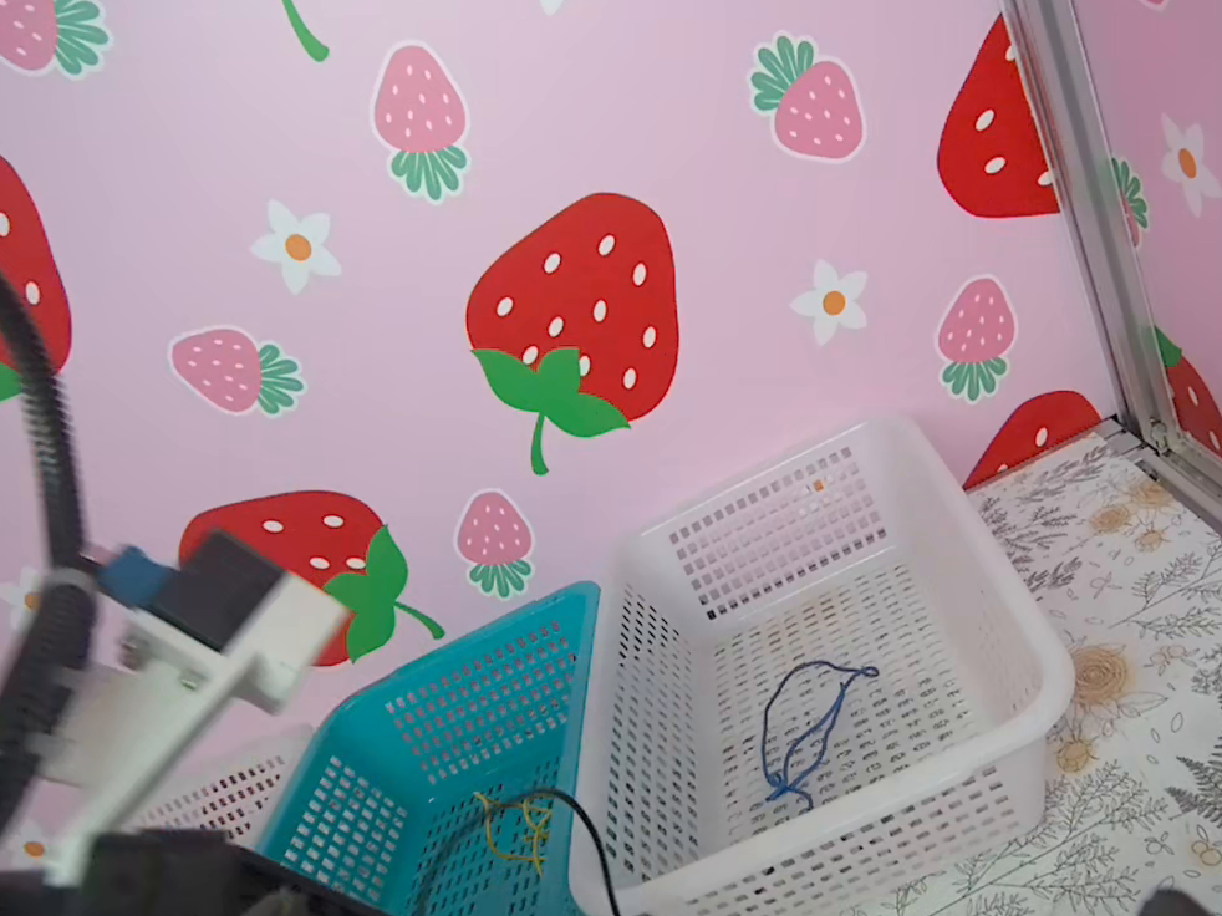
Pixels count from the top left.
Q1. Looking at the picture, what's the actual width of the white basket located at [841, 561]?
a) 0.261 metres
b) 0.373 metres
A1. a) 0.261 metres

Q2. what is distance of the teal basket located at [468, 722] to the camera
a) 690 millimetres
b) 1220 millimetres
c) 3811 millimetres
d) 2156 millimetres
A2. a) 690 millimetres

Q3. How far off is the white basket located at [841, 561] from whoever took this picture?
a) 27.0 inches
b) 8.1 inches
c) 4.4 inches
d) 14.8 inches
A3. a) 27.0 inches

